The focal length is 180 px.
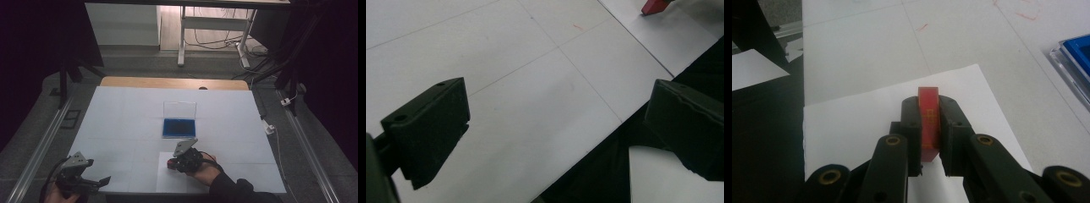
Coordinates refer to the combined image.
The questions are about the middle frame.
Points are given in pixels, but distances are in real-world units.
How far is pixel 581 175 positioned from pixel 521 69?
0.383 ft

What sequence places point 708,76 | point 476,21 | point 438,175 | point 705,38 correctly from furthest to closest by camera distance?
point 705,38 > point 708,76 > point 476,21 > point 438,175

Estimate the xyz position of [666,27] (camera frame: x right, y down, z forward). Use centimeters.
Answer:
(16.6, -10.1, 24.9)

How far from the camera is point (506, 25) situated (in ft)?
0.682

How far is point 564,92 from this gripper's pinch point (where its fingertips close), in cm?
8.2

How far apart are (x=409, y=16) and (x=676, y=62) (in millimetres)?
312

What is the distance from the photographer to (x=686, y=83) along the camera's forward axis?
0.726ft

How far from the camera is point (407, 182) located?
13.3 cm

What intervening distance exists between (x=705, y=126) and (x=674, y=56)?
21.5cm

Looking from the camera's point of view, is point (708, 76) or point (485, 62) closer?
point (485, 62)

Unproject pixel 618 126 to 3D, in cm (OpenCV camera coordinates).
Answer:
(7.4, 2.5, 18.4)

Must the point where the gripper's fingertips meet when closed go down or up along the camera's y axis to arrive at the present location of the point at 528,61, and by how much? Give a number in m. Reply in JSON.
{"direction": "up", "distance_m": 0.038}

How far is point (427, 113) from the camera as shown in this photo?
0.205ft

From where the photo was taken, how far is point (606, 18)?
9.37 inches

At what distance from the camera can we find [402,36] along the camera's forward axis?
0.183 metres

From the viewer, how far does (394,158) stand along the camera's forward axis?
2.24 inches

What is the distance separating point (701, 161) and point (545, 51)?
16.9 centimetres

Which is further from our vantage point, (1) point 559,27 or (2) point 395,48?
(1) point 559,27

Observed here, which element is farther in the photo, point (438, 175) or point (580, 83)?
point (580, 83)

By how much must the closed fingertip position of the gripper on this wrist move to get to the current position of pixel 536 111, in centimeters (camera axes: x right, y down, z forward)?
(-1.2, 1.4, 6.8)

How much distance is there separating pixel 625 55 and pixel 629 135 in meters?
0.098

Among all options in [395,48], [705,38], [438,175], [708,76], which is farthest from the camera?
[705,38]

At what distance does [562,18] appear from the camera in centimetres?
22.6

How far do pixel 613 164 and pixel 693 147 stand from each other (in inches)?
4.43

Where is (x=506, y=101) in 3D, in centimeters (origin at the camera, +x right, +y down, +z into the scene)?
(-3.7, 0.0, 17.4)

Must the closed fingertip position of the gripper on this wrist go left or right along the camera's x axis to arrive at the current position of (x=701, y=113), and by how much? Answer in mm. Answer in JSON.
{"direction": "right", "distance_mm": 48}

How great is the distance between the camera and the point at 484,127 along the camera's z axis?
6.40 inches
